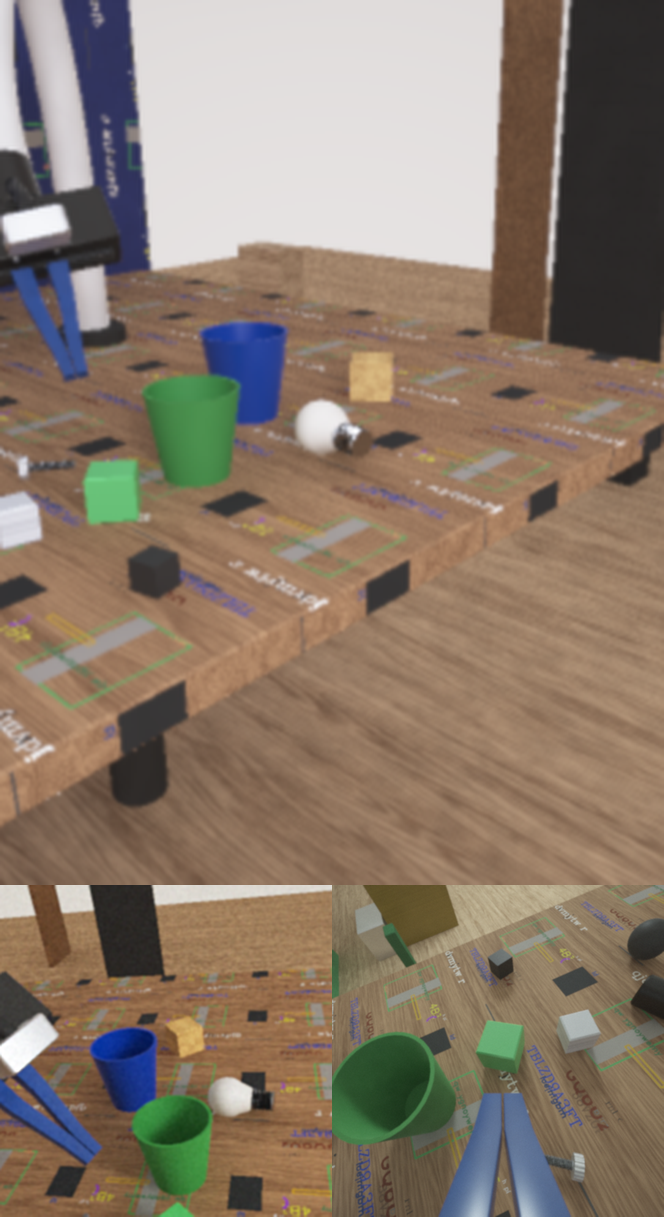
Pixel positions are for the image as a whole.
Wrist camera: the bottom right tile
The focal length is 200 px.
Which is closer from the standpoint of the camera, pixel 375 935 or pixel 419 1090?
pixel 419 1090

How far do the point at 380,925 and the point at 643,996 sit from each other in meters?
1.76

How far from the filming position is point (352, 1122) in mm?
140

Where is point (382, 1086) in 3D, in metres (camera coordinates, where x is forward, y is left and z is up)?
(0.179, 0.105, -0.032)

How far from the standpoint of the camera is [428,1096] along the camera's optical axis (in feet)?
0.42

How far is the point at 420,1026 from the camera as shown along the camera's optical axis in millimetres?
253

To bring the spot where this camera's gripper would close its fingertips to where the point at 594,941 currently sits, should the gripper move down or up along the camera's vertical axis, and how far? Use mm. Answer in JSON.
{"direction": "up", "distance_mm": 179}

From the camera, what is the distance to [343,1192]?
0.18 metres

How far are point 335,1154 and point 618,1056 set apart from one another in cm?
29.8

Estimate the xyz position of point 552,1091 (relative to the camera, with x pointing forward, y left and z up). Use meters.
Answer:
(0.191, -0.053, -0.039)

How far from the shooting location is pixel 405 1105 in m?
0.20

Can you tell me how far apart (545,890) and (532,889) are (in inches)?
4.61

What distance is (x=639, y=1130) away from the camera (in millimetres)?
165

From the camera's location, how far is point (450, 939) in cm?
157.7

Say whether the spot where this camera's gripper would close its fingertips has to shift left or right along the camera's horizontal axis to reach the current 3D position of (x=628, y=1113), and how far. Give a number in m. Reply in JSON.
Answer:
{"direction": "right", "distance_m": 0.112}

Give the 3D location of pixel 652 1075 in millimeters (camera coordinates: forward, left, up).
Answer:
(183, -144, -23)

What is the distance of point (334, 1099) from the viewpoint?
0.458 ft

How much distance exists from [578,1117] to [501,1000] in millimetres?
160

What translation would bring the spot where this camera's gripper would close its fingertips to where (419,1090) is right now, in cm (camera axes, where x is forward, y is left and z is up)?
(10.7, 8.6, -1.7)

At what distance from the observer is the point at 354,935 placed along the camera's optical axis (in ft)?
6.01

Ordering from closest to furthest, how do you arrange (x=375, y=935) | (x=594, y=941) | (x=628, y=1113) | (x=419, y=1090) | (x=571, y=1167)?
(x=571, y=1167), (x=628, y=1113), (x=419, y=1090), (x=594, y=941), (x=375, y=935)

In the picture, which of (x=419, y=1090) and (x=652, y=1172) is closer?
(x=652, y=1172)

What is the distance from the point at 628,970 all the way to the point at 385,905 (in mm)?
1710

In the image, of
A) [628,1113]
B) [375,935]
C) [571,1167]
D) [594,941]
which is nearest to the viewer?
[571,1167]

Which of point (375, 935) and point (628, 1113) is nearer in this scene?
point (628, 1113)

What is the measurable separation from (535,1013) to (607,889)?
27.5 cm

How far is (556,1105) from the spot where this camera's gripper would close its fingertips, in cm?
10.2
